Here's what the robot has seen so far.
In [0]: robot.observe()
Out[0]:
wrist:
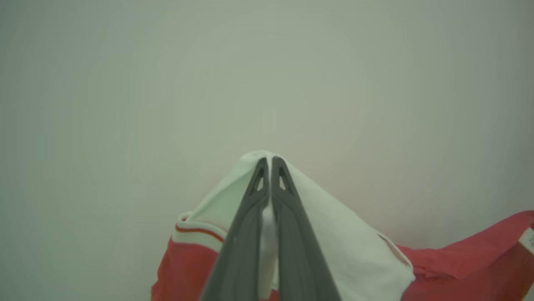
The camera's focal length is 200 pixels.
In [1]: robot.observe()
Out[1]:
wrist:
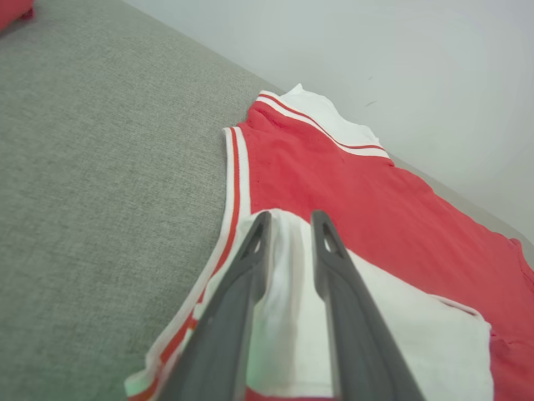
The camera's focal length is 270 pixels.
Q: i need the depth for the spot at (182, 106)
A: 192 mm
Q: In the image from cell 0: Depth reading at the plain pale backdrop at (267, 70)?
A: 200 mm
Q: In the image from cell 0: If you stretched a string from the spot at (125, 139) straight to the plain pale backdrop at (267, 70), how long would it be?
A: 147 mm
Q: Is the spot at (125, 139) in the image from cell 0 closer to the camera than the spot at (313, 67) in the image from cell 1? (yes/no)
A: Yes
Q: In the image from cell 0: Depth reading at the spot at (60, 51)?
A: 148 mm
